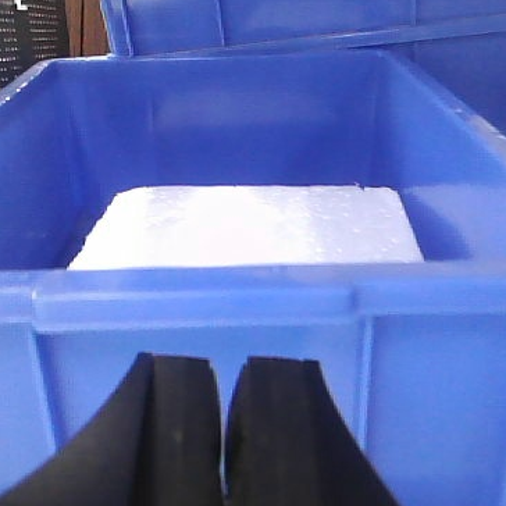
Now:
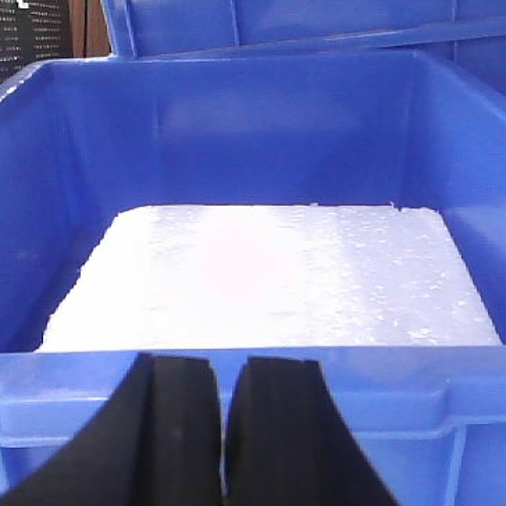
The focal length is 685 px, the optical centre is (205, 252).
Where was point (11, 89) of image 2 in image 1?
[23, 84]
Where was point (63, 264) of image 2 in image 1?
[68, 241]
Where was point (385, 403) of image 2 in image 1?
[310, 297]
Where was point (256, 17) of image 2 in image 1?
[239, 20]
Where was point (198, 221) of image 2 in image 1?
[187, 199]
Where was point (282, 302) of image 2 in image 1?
[257, 261]
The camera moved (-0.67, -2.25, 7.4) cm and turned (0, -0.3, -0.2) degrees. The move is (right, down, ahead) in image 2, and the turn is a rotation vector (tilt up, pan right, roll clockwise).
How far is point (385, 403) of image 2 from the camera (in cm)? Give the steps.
In image 1: (310, 297)
Lens distortion: small
Without the rotation = (310, 297) rotated by (0, 0.3, 0.2) degrees = (314, 297)
Shift in y = 297 - 403 = -106 px
Pixels from centre = 297 - 252 = 45 px
Depth = (focal length * move down - pixels from centre * move ahead) / shift = (685 * (-2.25) - 45 * 7.4) / (-106) = (-1541.25 - 333) / (-106) = -1874.25 / (-106) = 17.7 cm
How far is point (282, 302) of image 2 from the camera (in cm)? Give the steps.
In image 1: (257, 261)
Lens distortion: small
Without the rotation = (257, 261) rotated by (0, 0.3, 0.2) degrees = (261, 261)
Shift in y = 261 - 302 = -41 px
Pixels from centre = 261 - 252 = 9 px
Depth = (focal length * move down - pixels from centre * move ahead) / shift = (685 * (-2.25) - 9 * 7.4) / (-41) = (-1541.25 - 66.6) / (-41) = -1607.85 / (-41) = 39.2 cm
